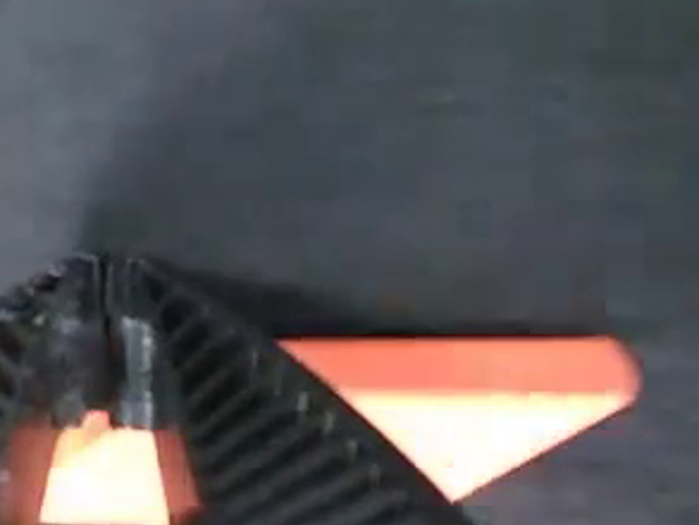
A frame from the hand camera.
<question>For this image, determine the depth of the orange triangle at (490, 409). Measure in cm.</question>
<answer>12 centimetres</answer>
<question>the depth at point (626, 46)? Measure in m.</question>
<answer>0.10 metres</answer>
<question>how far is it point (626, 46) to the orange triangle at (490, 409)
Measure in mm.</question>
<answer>42 millimetres</answer>
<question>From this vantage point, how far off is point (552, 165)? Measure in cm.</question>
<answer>11 centimetres</answer>
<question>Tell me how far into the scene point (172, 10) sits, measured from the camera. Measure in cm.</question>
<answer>10 centimetres</answer>
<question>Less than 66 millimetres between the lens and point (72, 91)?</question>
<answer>no</answer>
